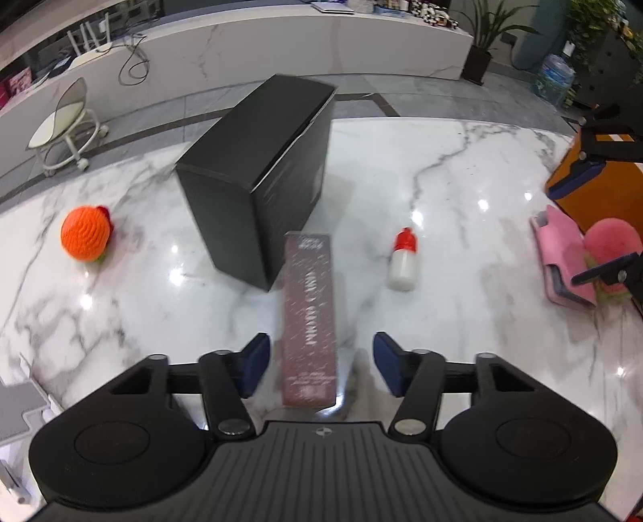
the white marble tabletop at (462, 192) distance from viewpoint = 26.9 cm
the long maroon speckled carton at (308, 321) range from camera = 13.5 cm
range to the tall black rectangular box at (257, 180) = 11.7 cm
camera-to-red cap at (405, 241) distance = 21.2 cm
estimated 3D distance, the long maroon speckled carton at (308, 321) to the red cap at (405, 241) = 11.0 cm
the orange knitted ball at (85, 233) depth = 16.7 cm
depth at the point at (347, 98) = 103.6 cm
